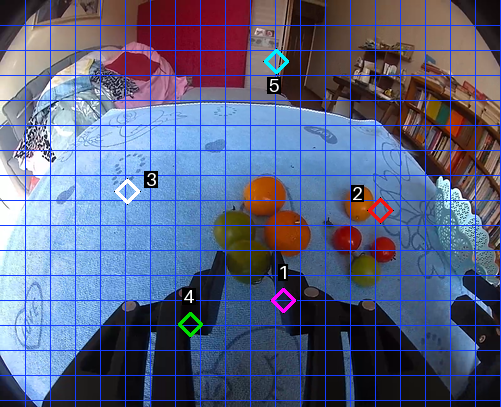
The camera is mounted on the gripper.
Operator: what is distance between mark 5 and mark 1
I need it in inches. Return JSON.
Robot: {"answer_in": 137}
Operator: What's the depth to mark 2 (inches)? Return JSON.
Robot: {"answer_in": 8}
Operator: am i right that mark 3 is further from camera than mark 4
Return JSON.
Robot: {"answer": true}
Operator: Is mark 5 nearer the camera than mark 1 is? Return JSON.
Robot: {"answer": false}
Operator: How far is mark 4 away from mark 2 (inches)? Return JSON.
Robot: {"answer_in": 10}
